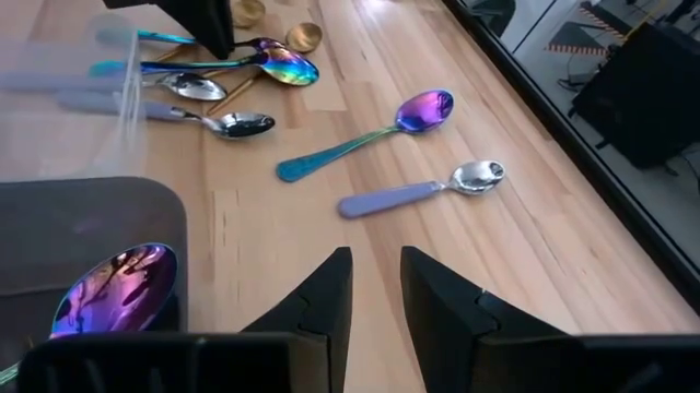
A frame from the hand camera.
the lavender handle @ 358,205 forward distance from tips along the gripper's axis (inches): 6.3
the gold spoon @ 304,34 alignment move from the gripper's centerline (inches; positive means right and up): [-2.3, 3.5]
tool tip to the teal handle @ 300,167 along axis (inches): 7.2
the iridescent spoon @ 423,112 ahead of fingertips along the gripper's pointing direction (inches): 10.1
the gold spoon @ 304,34 distance from lens (inches): 15.2
finger alignment to the iridescent spoon @ 423,112 (inches; positive means right and up): [2.5, 0.5]
the lavender handle @ 358,205 lateral offset relative to the gripper (inches; use signs: + is right): -0.1
